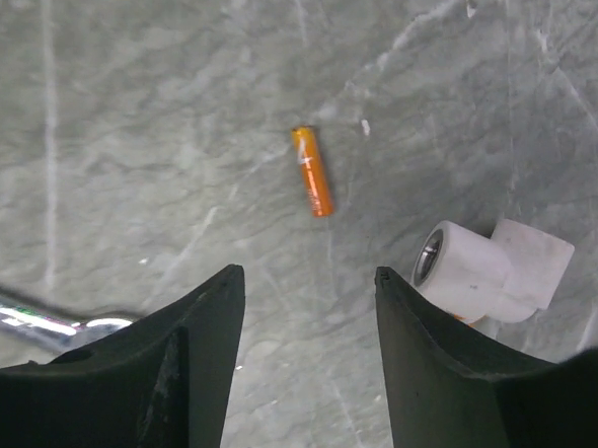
- How far away from the fingertips is the orange cylindrical battery?
[A] 0.108 metres
[B] 0.069 metres
[C] 0.169 metres
- [B]
